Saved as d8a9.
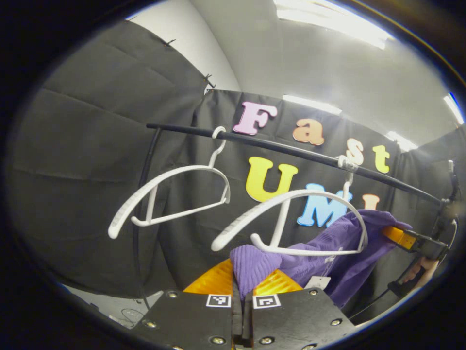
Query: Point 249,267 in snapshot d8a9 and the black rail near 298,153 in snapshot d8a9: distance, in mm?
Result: Approximately 235 mm.
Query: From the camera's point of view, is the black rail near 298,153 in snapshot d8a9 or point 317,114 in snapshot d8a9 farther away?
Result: Point 317,114 in snapshot d8a9, I'd say.
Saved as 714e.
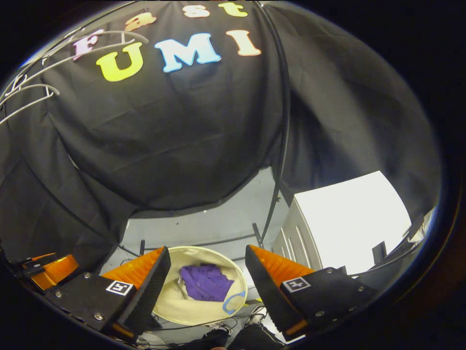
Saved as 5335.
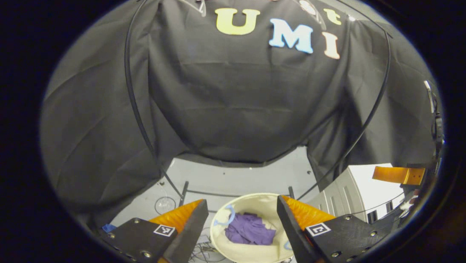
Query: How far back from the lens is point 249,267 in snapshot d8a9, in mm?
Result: I'd say 102 mm.
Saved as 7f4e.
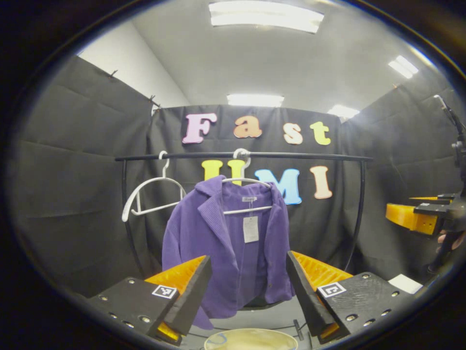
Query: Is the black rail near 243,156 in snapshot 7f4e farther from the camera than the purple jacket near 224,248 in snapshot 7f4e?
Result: yes
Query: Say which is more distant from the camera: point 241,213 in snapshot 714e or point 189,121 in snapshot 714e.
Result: The more distant is point 241,213 in snapshot 714e.
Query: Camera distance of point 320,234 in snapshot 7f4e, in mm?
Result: It's 1076 mm away.
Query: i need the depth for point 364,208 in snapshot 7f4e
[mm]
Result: Roughly 889 mm.
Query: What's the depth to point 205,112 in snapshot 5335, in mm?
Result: It's about 1066 mm away.
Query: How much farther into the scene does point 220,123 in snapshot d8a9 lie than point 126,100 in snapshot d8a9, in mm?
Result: Close to 537 mm.
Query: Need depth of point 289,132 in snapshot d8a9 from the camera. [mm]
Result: Maybe 1094 mm.
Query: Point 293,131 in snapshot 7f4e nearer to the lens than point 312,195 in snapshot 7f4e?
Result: no
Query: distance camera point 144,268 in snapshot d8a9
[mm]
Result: 835 mm from the camera.
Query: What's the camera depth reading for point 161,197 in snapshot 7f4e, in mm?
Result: Around 1184 mm.
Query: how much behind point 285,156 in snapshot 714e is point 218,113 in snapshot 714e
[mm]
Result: 524 mm.
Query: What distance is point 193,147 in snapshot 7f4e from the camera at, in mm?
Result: Roughly 1324 mm from the viewpoint.
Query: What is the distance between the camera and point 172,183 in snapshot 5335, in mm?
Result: Close to 787 mm.
